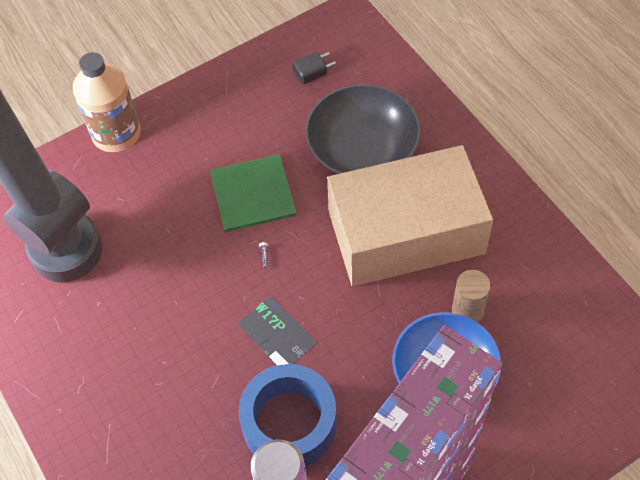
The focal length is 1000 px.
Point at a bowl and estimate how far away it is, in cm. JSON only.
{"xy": [361, 128], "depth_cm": 134.6}
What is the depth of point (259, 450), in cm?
99.4
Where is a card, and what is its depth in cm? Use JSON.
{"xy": [276, 332], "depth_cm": 120.3}
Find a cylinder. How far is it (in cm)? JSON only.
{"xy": [471, 294], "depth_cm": 114.5}
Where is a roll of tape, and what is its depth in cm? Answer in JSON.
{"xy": [283, 384], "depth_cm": 114.2}
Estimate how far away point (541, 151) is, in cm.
205.9
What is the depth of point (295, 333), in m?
1.202
